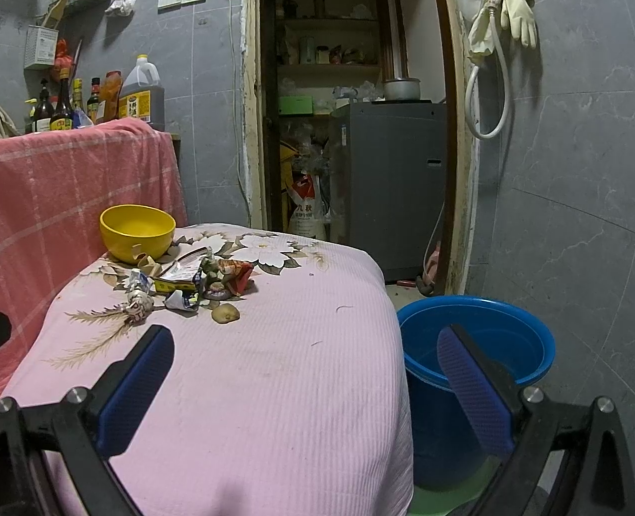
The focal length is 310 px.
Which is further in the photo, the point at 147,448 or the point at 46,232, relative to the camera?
the point at 46,232

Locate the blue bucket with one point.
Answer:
(478, 340)

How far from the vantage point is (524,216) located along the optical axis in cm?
79.6

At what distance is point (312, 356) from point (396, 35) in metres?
2.203

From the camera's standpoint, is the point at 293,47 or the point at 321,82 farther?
the point at 321,82

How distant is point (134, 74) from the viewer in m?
0.631

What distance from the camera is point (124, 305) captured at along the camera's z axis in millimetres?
323

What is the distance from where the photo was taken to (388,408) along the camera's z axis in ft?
0.809

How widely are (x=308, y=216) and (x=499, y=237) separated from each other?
1153 millimetres

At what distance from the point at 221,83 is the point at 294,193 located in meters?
1.045

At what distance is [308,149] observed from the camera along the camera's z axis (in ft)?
5.848

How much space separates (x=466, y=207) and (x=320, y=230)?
1055 millimetres

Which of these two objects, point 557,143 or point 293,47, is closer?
point 557,143

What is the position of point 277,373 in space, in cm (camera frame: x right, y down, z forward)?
(-3.4, 10.4, 26.1)

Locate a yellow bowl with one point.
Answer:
(137,231)

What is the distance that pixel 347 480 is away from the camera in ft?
0.575

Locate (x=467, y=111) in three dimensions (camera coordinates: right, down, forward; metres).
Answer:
(0.443, -0.417, 0.747)

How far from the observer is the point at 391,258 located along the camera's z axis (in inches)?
55.92

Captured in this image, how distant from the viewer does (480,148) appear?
2.895ft
